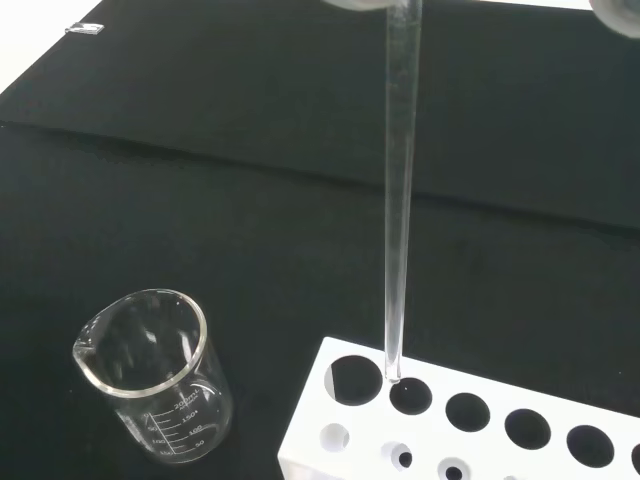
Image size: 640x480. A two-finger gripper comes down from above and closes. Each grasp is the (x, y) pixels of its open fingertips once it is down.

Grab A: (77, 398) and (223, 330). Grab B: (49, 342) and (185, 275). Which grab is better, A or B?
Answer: A

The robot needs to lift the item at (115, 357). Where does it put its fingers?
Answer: [[79, 408], [224, 329]]

